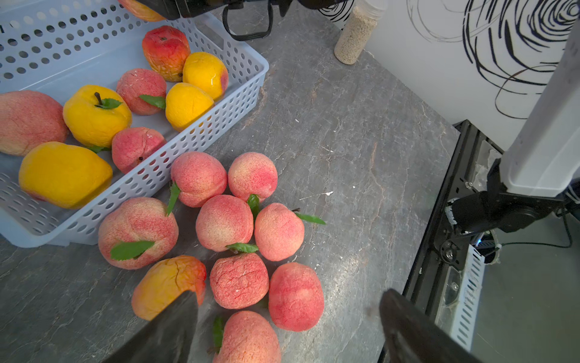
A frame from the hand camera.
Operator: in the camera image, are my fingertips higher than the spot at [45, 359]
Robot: Yes.
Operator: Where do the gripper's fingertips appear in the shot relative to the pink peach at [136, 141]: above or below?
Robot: Below.
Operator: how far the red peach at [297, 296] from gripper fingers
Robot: 15.0 centimeters.
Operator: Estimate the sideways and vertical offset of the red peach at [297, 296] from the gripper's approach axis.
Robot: Right by 1.0 centimeters, down by 12.2 centimeters.
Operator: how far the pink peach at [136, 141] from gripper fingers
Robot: 26.2 centimeters.
